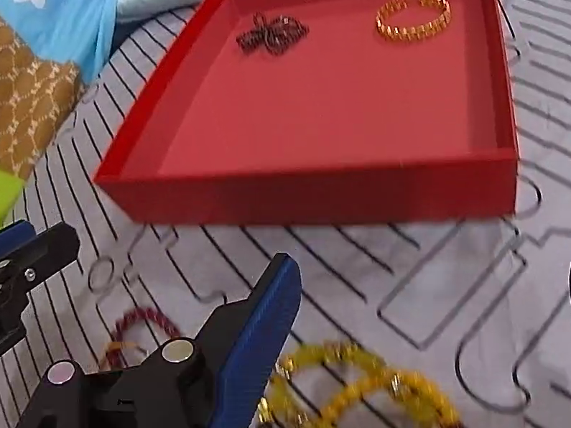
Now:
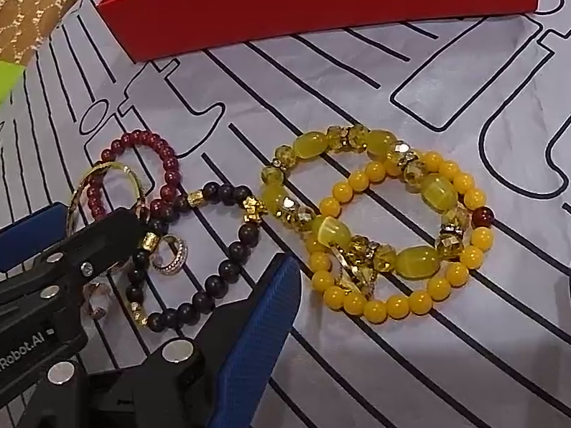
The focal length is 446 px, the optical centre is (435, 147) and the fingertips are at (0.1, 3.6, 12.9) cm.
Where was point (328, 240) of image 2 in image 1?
out of view
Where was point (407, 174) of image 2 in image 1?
[393, 390]
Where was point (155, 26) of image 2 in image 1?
[152, 204]
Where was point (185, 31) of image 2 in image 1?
[181, 206]
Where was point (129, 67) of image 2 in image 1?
[129, 226]
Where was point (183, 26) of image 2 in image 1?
[179, 201]
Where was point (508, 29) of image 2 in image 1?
[487, 234]
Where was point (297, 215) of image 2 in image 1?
[304, 426]
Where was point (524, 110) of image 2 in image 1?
[496, 329]
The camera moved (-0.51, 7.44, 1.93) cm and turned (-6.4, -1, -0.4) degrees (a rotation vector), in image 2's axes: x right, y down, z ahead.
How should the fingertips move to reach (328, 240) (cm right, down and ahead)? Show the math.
Match in image 1: out of view, so can't triangulate
Depth ≈ 14.0 cm
Right of the camera ≈ -3.5 cm
Down from the camera ≈ 3.0 cm
Offset = (right, down, depth) - fingertips = (-3.5, 3.0, 14.0) - (0.1, 3.6, 12.9) = (-3.6, -0.6, 1.1) cm
Is that point where the fingertips would close? maybe
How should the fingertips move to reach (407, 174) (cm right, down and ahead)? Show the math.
Match in image 1: (393, 390)
Lens distortion: too large to triangulate
Depth ≈ 15.6 cm
Right of the camera = (x - centre x) × depth / focal length = (407 - 435) × 15.6 / 446 = -1.0 cm
Down from the camera = (y - centre y) × depth / focal length = (174 - 147) × 15.6 / 446 = 0.9 cm
Offset = (right, down, depth) - fingertips = (-1.0, 0.9, 15.6) - (0.1, 3.6, 12.9) = (-1.1, -2.7, 2.7) cm
Is that point where the fingertips would close? no
